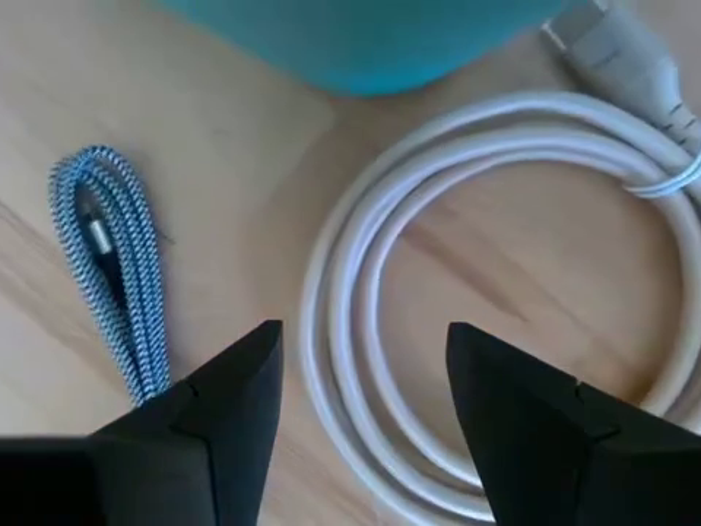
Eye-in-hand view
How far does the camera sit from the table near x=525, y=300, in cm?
I'd say 16 cm.
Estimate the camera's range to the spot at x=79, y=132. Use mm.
About 143 mm from the camera.
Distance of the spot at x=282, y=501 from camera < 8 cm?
No.
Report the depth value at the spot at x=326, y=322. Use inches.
Looks like 6 in.
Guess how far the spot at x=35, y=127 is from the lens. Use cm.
The camera is 14 cm from the spot at x=35, y=127.
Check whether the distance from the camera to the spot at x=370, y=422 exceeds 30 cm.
No.
